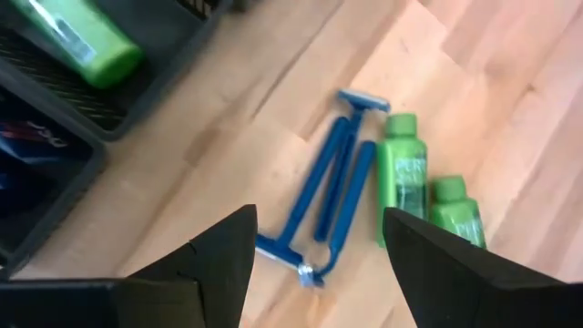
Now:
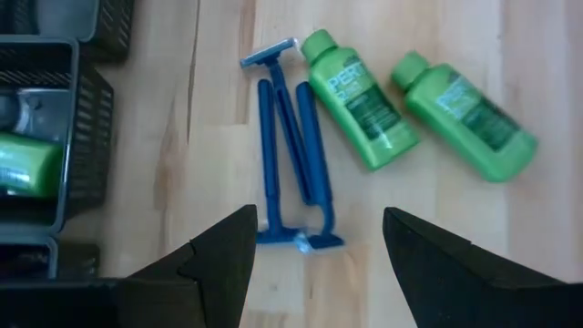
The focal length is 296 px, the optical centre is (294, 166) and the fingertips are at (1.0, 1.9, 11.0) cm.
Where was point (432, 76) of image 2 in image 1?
[462, 205]
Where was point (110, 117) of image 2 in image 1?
[193, 53]
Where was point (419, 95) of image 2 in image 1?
[446, 212]
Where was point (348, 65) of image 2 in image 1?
[417, 157]
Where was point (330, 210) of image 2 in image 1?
[335, 257]
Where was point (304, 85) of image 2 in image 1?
[372, 145]
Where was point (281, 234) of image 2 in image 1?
[283, 251]
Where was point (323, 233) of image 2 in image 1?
[318, 272]
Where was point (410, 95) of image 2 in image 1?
[440, 207]
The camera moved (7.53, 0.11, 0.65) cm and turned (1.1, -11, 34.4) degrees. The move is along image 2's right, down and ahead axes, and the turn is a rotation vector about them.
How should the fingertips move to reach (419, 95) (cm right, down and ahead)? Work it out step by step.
Same point in image 1: (446, 212)
Lens distortion: small
Without the rotation = (446, 212) rotated by (-1.1, 11, -34.4) degrees = (525, 99)
Parallax in x = 525 - 419 = 106 px
Pixels from centre = 525 - 294 = 231 px
Depth = (focal length * move right - pixels from centre * move ahead) / parallax = (296 * 7.53 - 231 * 0.65) / 106 = (2228.88 - 150.15) / 106 = 2078.73 / 106 = 19.6 cm
Right of the camera: about 8.4 cm
Down from the camera: about -4.8 cm
From the fingertips = (right, down, depth) - fingertips = (8.4, -4.8, 19.6) - (1.0, 1.9, 11.0) = (7.4, -6.7, 8.6) cm
Between the fingers? no
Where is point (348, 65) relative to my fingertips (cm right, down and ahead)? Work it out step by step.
Same point in image 1: (417, 157)
Lens distortion: small
Without the rotation = (417, 157) rotated by (-1.1, 11, -34.4) degrees = (458, 70)
Parallax in x = 458 - 348 = 110 px
Pixels from centre = 458 - 294 = 164 px
Depth = (focal length * move right - pixels from centre * move ahead) / parallax = (296 * 7.53 - 164 * 0.65) / 110 = (2228.88 - 106.6) / 110 = 2122.28 / 110 = 19.3 cm
Right of the camera = (x - centre x) * depth / focal length = (348 - 294) * 19.3 / 296 = 3.5 cm
Down from the camera = (y - centre y) * depth / focal length = (65 - 166) * 19.3 / 296 = -6.6 cm
From the fingertips = (right, down, depth) - fingertips = (3.5, -6.6, 19.3) - (1.0, 1.9, 11.0) = (2.5, -8.5, 8.3) cm
Between the fingers? no
